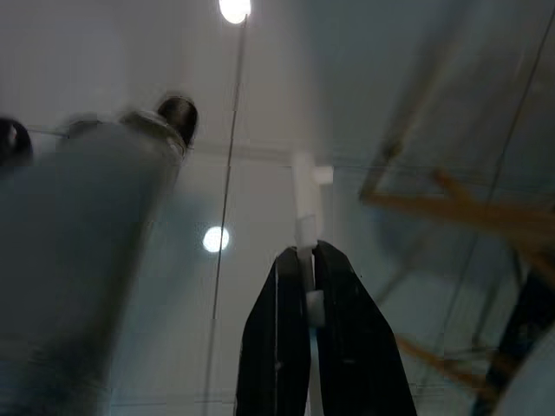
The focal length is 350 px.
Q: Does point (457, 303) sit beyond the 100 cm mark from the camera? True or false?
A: False
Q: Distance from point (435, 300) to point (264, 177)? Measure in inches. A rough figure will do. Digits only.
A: 21
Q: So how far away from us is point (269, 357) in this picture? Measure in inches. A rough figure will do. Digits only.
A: 3
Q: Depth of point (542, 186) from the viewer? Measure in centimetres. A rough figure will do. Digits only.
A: 86
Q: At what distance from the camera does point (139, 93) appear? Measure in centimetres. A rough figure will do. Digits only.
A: 61
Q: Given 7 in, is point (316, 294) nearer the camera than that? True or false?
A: True
